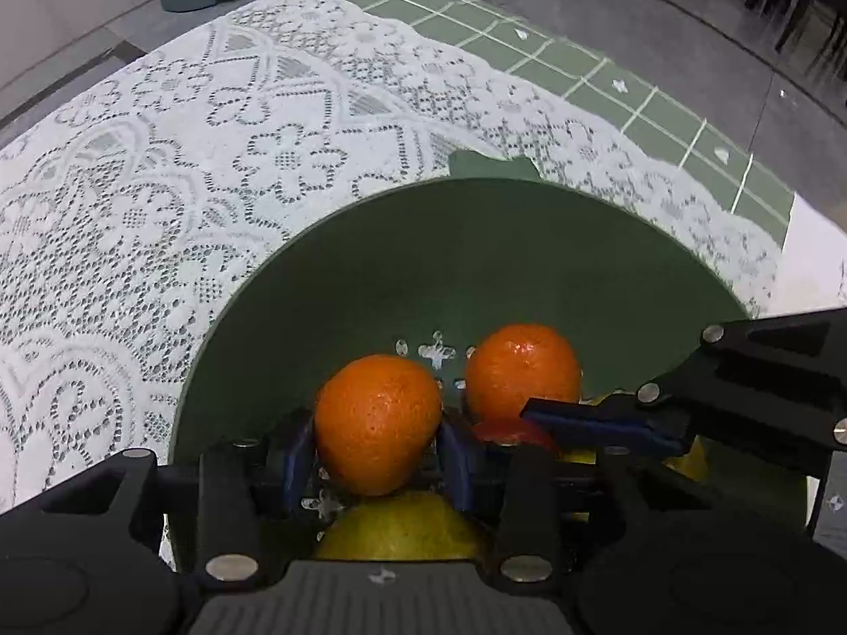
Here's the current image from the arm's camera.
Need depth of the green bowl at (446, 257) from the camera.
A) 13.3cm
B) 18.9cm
B
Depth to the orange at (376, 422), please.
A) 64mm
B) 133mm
B
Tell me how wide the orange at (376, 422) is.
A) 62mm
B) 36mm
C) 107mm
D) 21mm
B
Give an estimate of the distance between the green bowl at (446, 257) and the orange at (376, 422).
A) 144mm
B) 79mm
B
